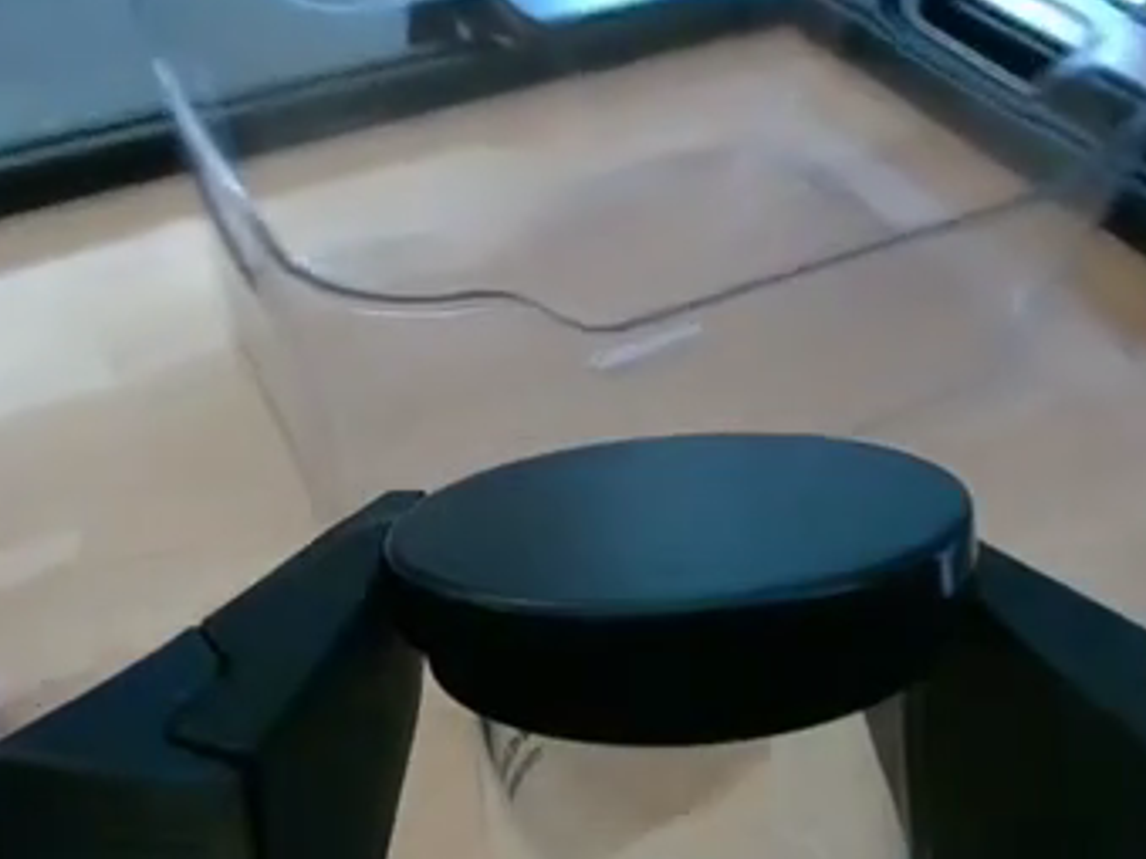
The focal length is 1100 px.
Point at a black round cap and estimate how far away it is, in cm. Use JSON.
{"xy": [687, 590], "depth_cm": 7.4}
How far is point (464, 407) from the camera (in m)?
0.328
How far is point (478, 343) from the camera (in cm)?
34.9
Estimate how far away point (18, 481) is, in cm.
29.9
